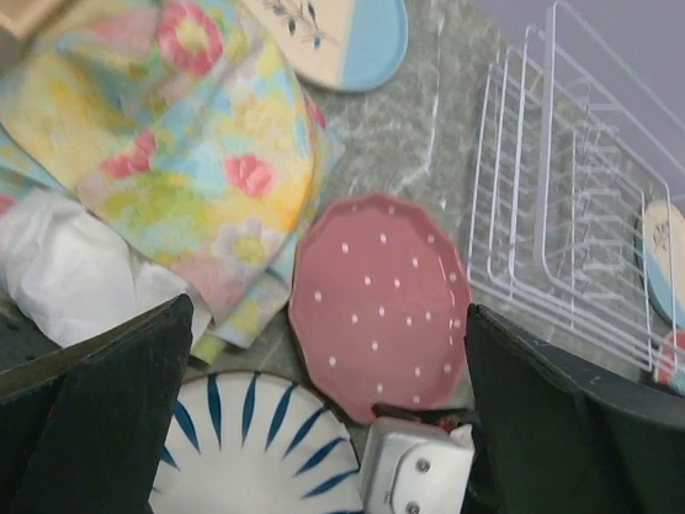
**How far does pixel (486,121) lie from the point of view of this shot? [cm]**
56.6 centimetres from the camera.

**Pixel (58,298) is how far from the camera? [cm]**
Roughly 24.4 centimetres from the viewpoint.

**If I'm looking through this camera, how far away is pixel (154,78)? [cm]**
That's 26.6 centimetres.

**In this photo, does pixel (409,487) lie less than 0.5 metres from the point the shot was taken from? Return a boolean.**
true

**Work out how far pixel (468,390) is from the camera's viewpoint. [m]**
I'd estimate 0.467 metres.

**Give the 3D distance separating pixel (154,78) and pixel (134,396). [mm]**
That's roughly 212 millimetres.

